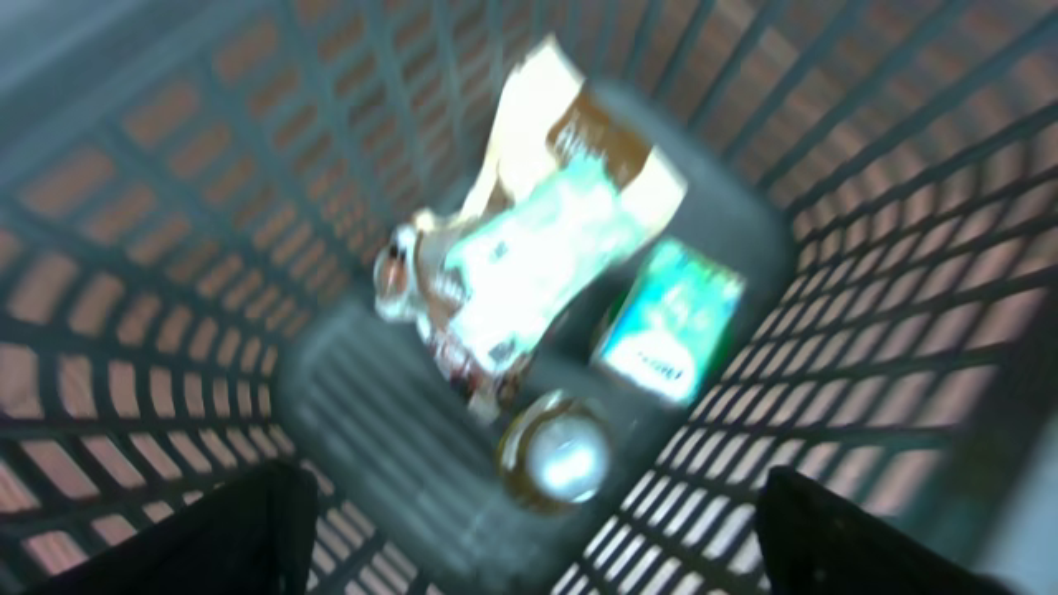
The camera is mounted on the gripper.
1. the grey cap at 567,453 how wide
Tell me briefly.
The estimated width of the grey cap at 567,453 is 31 millimetres.
2. Depth to the grey cap at 567,453, please. Tell me briefly.
The camera sees the grey cap at 567,453 at a depth of 199 millimetres.
